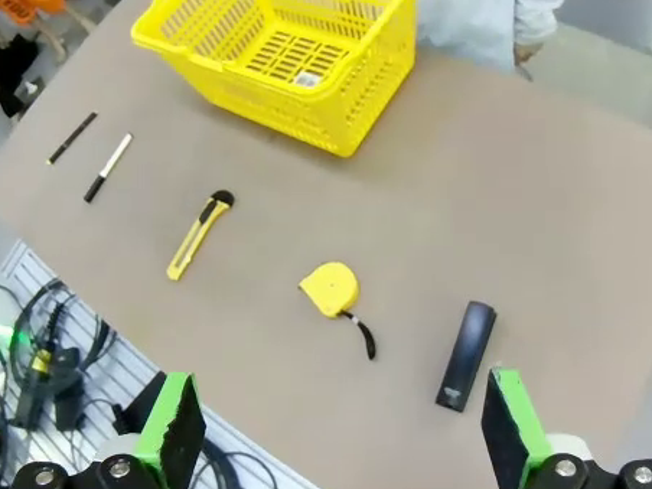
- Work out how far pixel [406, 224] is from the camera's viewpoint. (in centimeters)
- 64.7 cm
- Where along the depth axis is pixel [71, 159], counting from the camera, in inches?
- 34.2 in
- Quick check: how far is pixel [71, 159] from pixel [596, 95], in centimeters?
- 174.1 cm
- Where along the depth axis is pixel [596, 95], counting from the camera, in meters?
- 1.715 m
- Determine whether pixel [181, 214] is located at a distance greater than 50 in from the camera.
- No
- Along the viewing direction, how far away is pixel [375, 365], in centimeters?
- 58.8 cm
